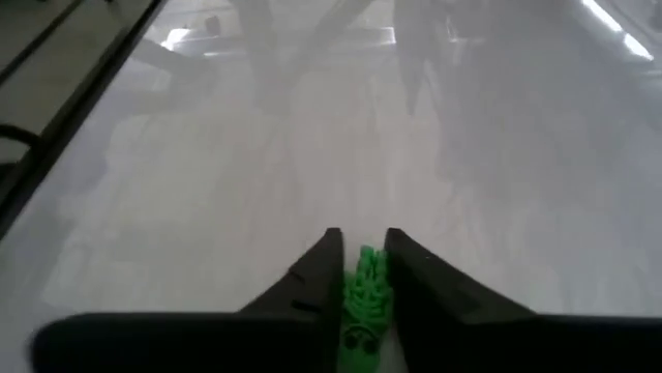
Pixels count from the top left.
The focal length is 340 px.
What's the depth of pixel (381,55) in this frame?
~17.6cm
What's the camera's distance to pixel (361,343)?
~9.5cm
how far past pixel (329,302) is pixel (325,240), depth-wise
~3.3cm
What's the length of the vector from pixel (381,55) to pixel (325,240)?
~11.9cm
